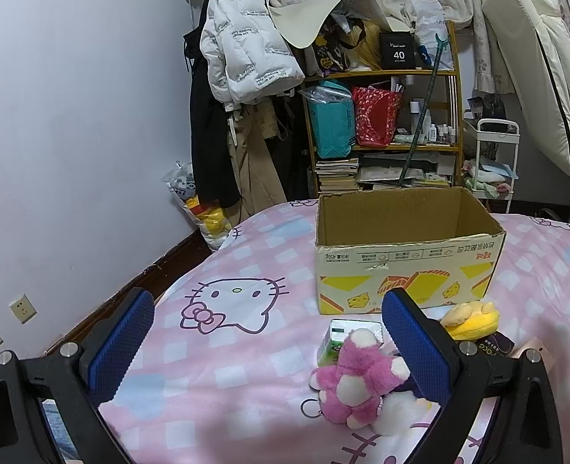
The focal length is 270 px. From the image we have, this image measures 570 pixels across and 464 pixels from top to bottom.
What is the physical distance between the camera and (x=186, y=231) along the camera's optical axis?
1.349 metres

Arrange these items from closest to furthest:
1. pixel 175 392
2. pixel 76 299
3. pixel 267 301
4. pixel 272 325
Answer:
pixel 175 392 < pixel 272 325 < pixel 267 301 < pixel 76 299

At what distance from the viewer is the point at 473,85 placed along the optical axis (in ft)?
3.131

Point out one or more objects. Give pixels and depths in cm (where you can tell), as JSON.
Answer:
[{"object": "pink plush", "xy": [354, 378], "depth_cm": 20.1}, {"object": "yellow plush", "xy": [468, 317], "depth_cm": 21.8}, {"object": "wall", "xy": [30, 145]}, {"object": "green-white pack", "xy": [334, 338], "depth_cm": 24.2}, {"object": "open cardboard box", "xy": [404, 259], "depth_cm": 28.3}, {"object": "pink Hello Kitty bedspread", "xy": [228, 365], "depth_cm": 30.1}]

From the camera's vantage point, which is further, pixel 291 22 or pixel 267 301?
pixel 291 22

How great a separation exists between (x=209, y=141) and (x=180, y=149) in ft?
0.826

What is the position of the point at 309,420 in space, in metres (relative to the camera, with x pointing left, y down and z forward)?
(-0.028, 0.194, 0.230)

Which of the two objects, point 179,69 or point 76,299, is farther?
point 179,69

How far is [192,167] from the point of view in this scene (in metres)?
1.128

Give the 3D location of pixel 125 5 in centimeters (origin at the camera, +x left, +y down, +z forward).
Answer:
(71.1, -101.3, 74.7)

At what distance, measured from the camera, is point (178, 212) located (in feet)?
4.174

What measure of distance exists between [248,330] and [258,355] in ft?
0.152

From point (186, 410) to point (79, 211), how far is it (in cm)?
94.6

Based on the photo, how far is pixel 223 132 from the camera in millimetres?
1067

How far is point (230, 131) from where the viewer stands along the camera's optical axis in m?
1.076

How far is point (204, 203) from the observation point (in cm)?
117.8

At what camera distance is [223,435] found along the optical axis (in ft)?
0.711

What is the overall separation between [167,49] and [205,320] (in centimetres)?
128.7
